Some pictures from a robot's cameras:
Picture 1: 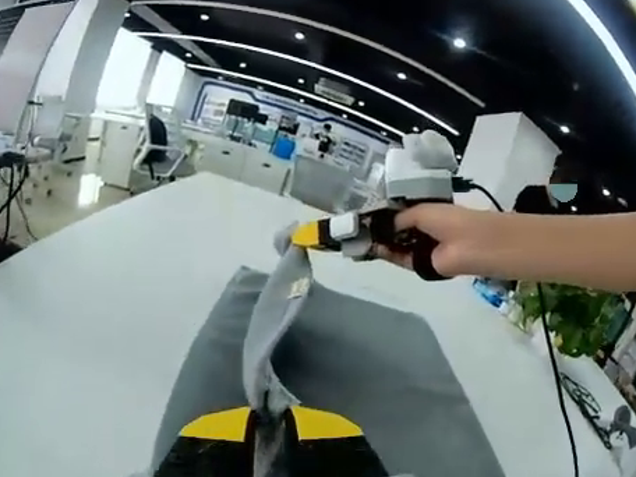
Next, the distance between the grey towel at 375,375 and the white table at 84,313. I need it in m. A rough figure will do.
approx 0.32m
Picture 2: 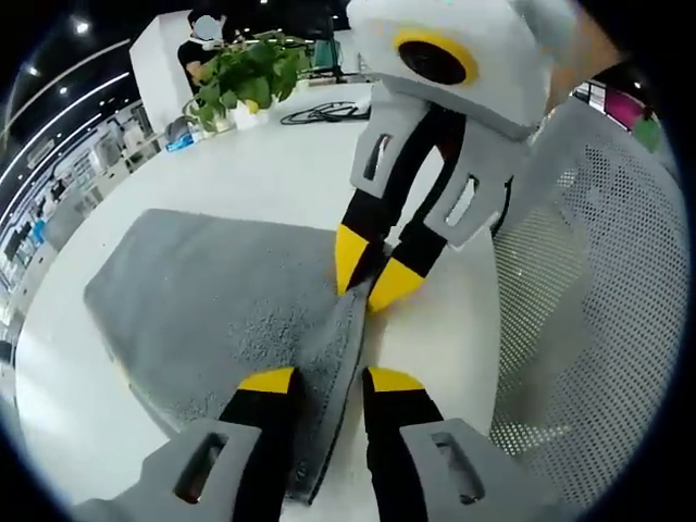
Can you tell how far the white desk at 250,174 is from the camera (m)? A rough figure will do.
It's about 0.31m away.
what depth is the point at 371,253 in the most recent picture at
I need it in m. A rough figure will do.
I'd estimate 0.14m.
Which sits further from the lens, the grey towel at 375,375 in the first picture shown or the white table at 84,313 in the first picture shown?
It's the grey towel.
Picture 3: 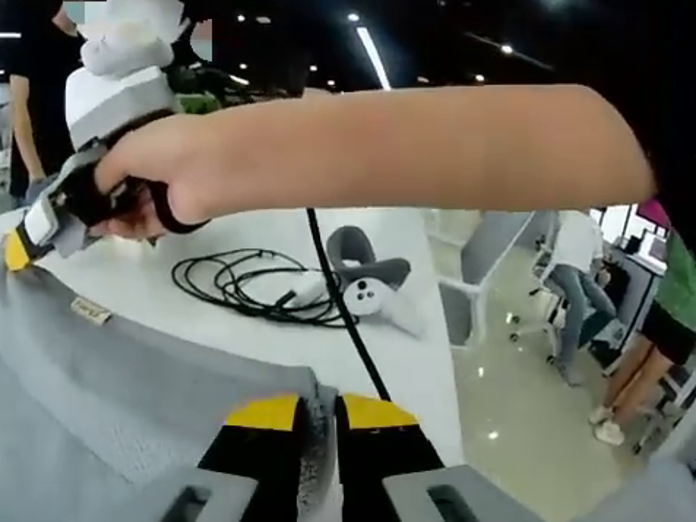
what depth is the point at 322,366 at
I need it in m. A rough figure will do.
It's 0.35m away.
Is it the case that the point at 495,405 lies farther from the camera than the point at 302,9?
no
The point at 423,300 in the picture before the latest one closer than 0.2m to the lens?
yes
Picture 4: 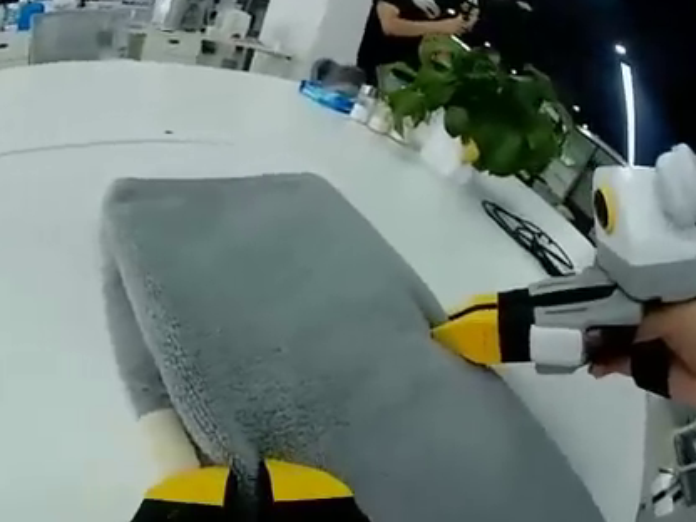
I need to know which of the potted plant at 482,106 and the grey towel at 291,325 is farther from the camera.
The potted plant, by depth.
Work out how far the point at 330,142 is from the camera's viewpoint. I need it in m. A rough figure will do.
Looks like 0.50m.
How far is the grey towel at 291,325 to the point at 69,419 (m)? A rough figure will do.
About 0.10m apart.
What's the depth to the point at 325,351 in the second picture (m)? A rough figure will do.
Around 0.12m.
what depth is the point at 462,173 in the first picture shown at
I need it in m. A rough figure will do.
That's 3.60m.
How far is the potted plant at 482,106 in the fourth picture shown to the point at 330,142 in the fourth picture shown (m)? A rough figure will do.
It comes to 0.29m.
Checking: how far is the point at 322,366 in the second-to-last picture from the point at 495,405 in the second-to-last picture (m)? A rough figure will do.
I get 1.59m.
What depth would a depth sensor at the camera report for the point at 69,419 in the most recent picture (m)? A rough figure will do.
0.09m from the camera.
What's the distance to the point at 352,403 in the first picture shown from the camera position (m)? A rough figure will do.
0.26m from the camera.
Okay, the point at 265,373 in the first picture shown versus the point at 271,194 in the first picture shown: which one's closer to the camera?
The nearer one is the point at 265,373 in the first picture shown.
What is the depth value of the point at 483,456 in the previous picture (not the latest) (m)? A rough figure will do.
The depth is 1.15m.
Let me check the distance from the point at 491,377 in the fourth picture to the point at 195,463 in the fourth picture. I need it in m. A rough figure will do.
It comes to 0.18m.
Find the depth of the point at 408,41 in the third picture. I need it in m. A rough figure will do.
About 3.41m.
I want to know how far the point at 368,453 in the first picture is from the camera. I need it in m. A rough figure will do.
Roughly 0.07m.
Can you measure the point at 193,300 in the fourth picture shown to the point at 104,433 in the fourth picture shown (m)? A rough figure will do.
It's about 0.07m.
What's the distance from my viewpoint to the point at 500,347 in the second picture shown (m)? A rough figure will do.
I'd say 0.12m.
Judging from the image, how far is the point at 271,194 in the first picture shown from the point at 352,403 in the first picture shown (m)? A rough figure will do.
About 0.89m.
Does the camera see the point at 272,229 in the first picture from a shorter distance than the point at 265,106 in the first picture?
yes
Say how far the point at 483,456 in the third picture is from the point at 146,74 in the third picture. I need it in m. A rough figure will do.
Somewhere around 1.64m.
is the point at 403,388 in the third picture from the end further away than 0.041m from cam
yes
